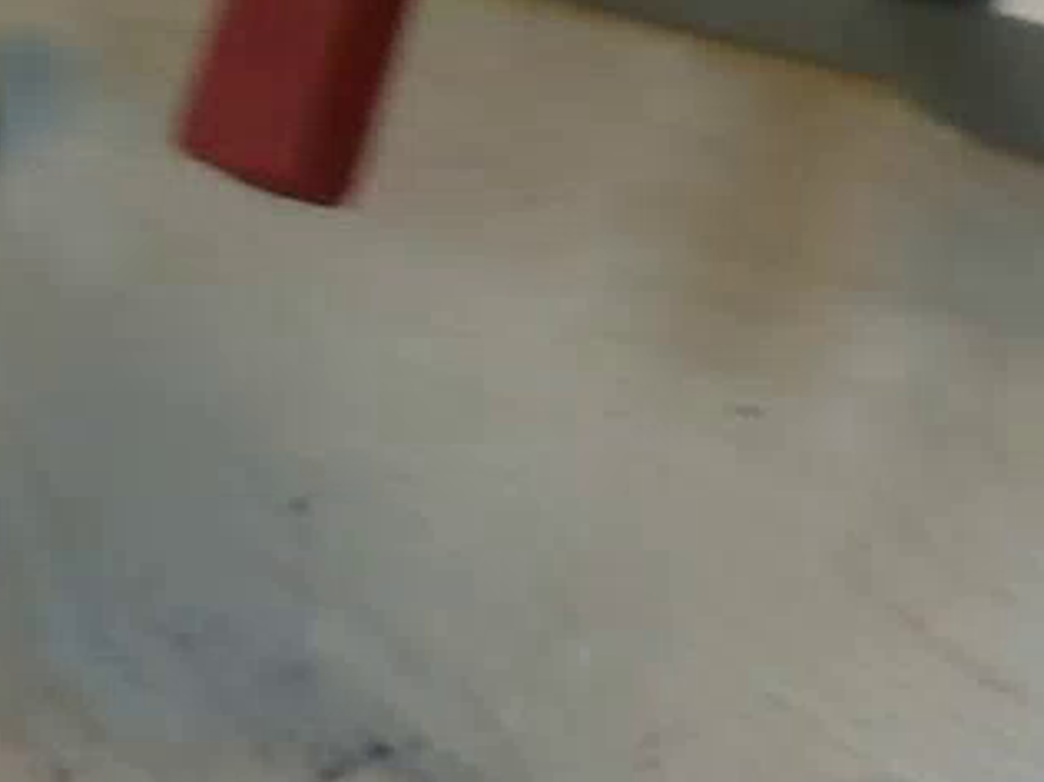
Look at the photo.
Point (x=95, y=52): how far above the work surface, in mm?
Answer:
0 millimeters
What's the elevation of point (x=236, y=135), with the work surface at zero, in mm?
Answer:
153 millimeters
